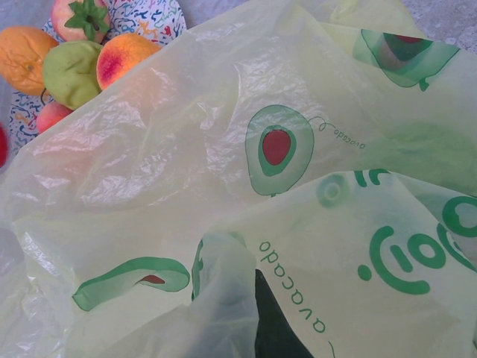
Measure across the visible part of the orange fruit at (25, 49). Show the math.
Physical size ≈ 6.5 cm
Endpoints: (14, 87), (32, 27)
Size in the image = sqrt((32 - 14)^2 + (87 - 27)^2) = 63 px
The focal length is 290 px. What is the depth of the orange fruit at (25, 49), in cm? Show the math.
Depth = focal length * physical size / size in the image = 290 * 6.5 / 63 = 29.9 cm
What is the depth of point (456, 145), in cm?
17.0
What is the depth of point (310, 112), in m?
0.196
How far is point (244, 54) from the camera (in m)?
0.201
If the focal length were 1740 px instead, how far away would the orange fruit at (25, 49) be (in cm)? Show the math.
Depth = focal length * physical size / size in the image = 1740 * 6.5 / 63 = 179.5 cm
